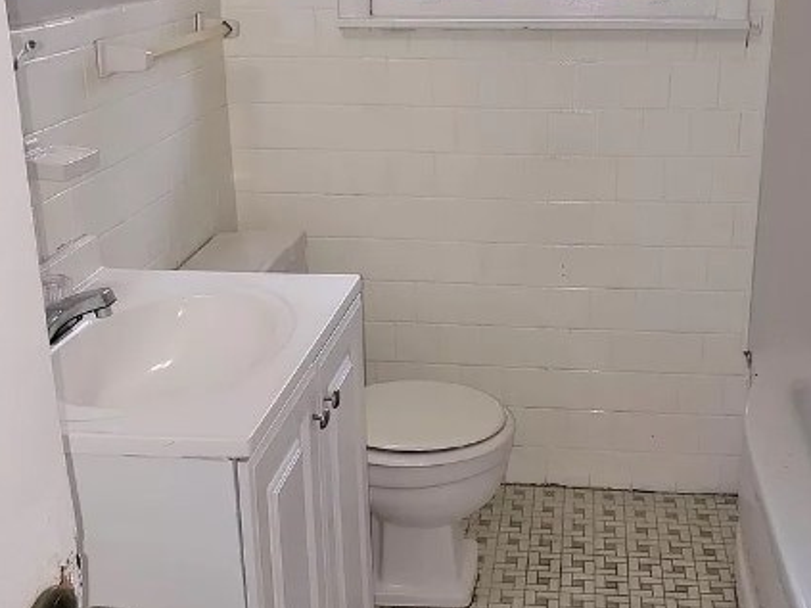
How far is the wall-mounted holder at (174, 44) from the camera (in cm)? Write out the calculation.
Endpoints: (95, 63), (238, 26)
Physical size: about 29.1 cm
Apparent size = sqrt((238 - 95)^2 + (63 - 26)^2) = 148 px
Focal length: about 1010 px
Distance = focal length * physical size / apparent size = 1010 * 29.1 / 148 = 198.6 cm
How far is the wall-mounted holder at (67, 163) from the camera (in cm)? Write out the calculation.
Endpoints: (26, 162), (99, 162)
Physical size: about 12.0 cm
Apparent size = 99 - 26 = 73 px
Distance = focal length * physical size / apparent size = 1010 * 12.0 / 73 = 166.0 cm
